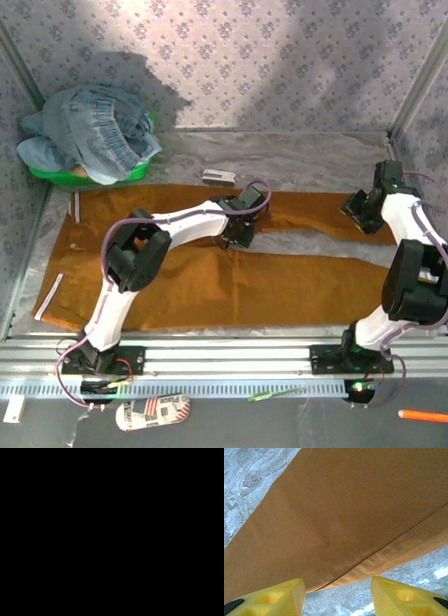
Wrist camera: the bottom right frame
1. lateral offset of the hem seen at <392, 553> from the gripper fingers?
5.5 cm to the right
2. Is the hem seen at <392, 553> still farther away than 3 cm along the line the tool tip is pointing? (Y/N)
Y
